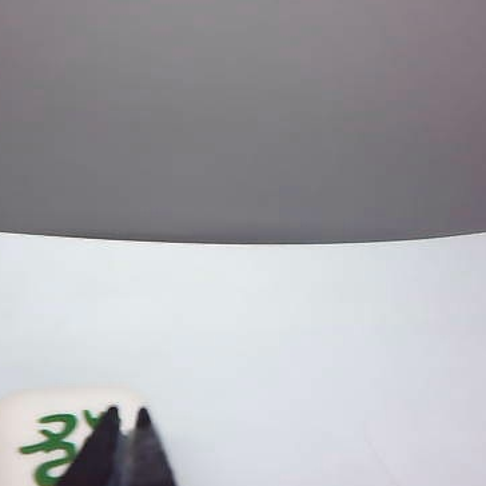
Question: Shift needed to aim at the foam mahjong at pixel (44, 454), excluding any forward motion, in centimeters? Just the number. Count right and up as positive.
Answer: [-5.3, -15.3]

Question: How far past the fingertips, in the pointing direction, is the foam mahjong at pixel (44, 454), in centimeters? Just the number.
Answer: 11.2

